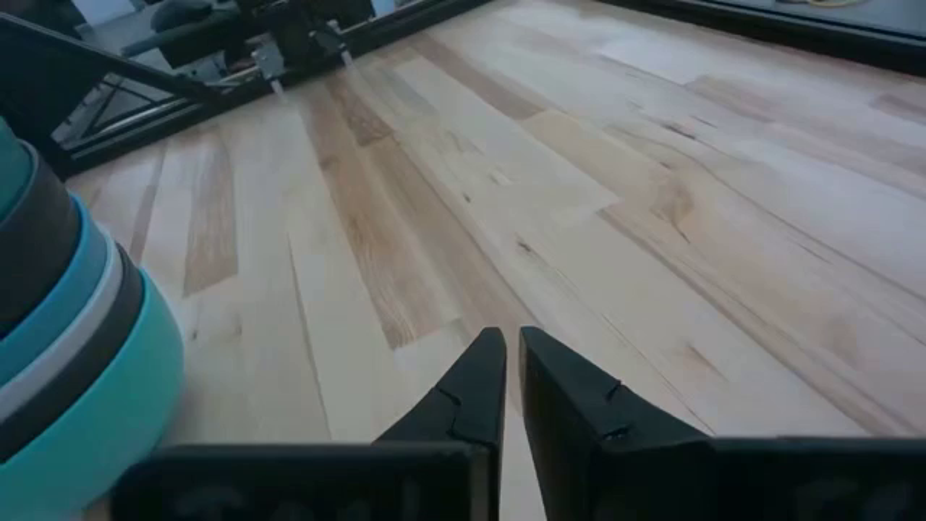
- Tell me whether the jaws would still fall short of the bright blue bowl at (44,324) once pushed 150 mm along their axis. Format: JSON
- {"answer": false}
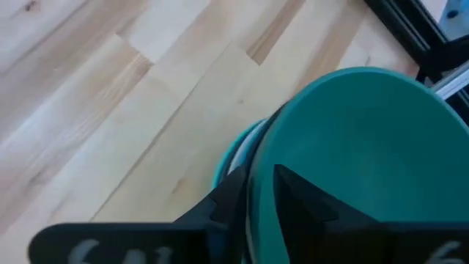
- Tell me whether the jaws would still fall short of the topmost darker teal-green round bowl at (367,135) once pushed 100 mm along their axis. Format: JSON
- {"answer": false}
